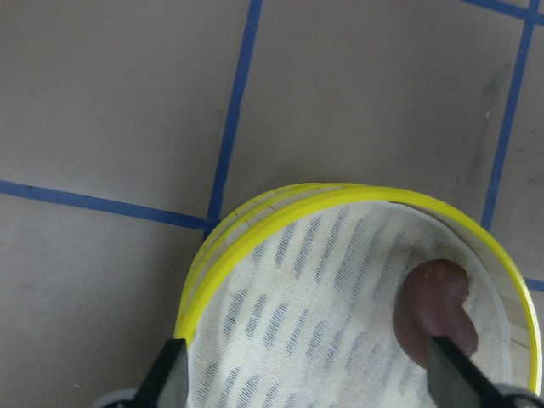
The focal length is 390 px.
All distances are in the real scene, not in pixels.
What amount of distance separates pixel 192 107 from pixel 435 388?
0.263m

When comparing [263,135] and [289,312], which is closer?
[289,312]

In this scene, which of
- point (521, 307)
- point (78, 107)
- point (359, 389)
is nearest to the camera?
point (521, 307)

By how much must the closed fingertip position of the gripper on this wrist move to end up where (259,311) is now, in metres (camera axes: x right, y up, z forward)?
(-0.022, -0.010, 0.089)

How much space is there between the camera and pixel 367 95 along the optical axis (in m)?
0.340

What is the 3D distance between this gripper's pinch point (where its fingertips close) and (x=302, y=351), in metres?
0.104

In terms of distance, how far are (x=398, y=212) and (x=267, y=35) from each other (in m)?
0.183

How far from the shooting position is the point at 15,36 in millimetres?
299

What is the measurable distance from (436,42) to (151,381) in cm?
35.0

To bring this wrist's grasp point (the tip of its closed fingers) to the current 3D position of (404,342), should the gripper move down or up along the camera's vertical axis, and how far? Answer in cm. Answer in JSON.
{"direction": "down", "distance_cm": 3.0}

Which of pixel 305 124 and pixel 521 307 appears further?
pixel 305 124

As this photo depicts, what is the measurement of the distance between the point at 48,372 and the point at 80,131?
7.75 inches

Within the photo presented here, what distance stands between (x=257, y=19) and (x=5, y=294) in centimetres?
30.0

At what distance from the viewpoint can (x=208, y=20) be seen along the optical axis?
318 millimetres

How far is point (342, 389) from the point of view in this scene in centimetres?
26.3

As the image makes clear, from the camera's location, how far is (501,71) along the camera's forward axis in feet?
1.168

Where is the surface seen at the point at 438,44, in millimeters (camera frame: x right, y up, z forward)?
(143, 140, 346)

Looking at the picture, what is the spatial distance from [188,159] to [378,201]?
6.26 inches

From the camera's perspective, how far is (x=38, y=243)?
0.310 m

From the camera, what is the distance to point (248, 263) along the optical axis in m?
0.243

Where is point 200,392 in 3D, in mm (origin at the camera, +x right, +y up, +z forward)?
(-46, -115, 240)

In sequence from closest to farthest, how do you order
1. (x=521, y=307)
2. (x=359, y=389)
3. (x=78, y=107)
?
(x=521, y=307)
(x=359, y=389)
(x=78, y=107)

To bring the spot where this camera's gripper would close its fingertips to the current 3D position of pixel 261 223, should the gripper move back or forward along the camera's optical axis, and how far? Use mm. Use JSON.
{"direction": "forward", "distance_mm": 55}

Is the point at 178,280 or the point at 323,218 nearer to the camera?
the point at 323,218

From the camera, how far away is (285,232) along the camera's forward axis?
0.809 ft

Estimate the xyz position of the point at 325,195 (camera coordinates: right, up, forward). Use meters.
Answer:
(0.028, 0.005, 0.220)

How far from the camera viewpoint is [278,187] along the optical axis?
334 mm
